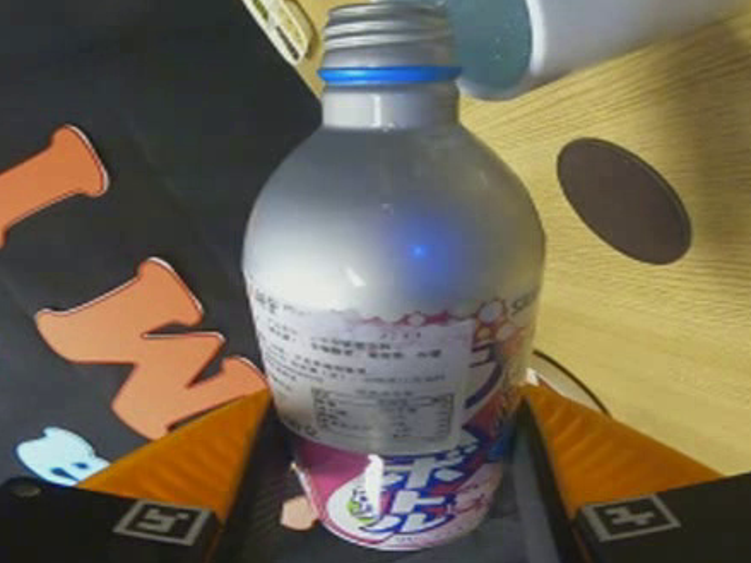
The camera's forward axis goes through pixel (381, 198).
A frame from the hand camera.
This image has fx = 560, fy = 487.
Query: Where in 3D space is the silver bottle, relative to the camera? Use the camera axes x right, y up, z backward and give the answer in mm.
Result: (3, -6, -91)
